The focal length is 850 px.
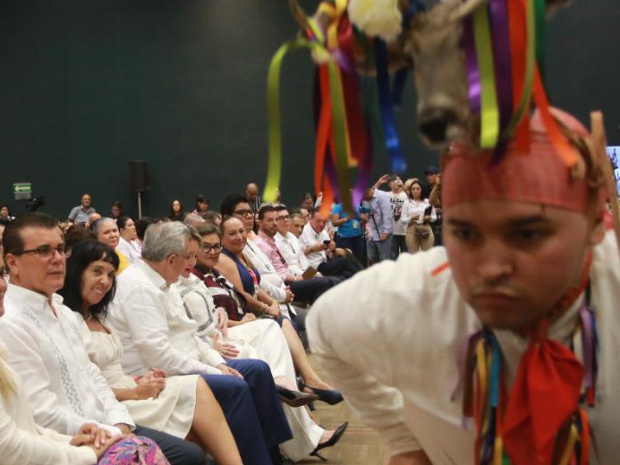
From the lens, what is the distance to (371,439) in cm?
481

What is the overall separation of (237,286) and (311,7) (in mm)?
8717

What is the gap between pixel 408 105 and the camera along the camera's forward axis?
5.15 meters

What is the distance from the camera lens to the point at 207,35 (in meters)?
12.9

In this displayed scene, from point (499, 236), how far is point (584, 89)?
1202 cm

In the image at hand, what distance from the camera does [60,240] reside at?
292cm

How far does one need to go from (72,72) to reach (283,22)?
11.0 ft

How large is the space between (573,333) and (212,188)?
1190cm

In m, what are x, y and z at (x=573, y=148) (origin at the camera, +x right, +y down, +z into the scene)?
(0.34, -0.11, 1.19)

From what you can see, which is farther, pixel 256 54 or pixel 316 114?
pixel 256 54

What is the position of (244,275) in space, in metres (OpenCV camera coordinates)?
(-0.45, 0.30, 5.84)

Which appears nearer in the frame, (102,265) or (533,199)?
(533,199)

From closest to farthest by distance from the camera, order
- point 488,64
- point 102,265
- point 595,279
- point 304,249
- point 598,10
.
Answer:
1. point 488,64
2. point 595,279
3. point 102,265
4. point 304,249
5. point 598,10

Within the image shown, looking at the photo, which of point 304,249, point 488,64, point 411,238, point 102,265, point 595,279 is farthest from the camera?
point 304,249

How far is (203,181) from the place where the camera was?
1295 centimetres

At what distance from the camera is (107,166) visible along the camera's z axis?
13.1 meters

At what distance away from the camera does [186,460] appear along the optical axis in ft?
9.58

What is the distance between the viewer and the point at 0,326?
8.64 feet

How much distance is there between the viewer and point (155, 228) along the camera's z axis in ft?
13.4

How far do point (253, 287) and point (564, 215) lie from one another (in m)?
4.74

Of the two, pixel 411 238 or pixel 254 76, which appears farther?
pixel 254 76

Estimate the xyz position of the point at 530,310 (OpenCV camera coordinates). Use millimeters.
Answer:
(285, 106, 1184)

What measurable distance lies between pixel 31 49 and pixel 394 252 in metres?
6.44
